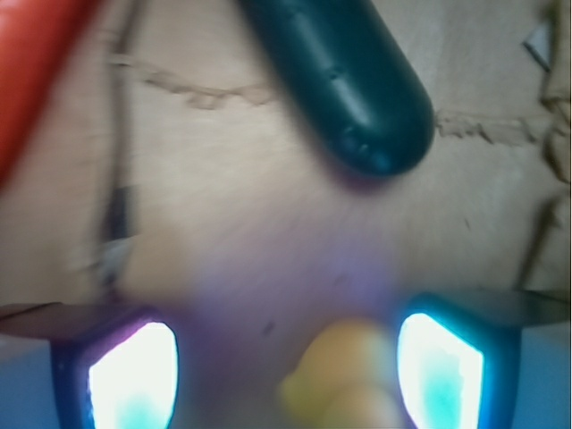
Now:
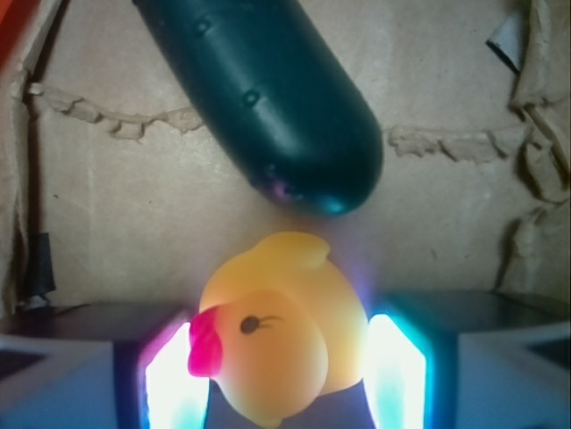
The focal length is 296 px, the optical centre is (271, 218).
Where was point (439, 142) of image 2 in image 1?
[478, 125]
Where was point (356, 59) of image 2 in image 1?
[409, 49]
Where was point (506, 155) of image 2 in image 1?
[535, 140]
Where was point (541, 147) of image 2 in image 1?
[564, 134]
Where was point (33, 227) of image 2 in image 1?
[112, 182]
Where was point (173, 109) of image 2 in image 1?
[246, 84]
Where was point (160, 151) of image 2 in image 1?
[231, 121]
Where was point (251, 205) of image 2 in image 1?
[309, 172]
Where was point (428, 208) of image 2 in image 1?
[466, 183]
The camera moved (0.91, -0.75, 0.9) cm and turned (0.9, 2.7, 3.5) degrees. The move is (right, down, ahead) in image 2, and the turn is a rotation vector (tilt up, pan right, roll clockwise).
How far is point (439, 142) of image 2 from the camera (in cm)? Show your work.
Match in image 1: (478, 125)
Lens distortion: too large to triangulate
Depth by eye ≈ 5.6 cm
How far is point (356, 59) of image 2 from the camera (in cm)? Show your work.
Match in image 1: (409, 49)
Lens distortion: too large to triangulate
Depth by eye ≈ 5.7 cm
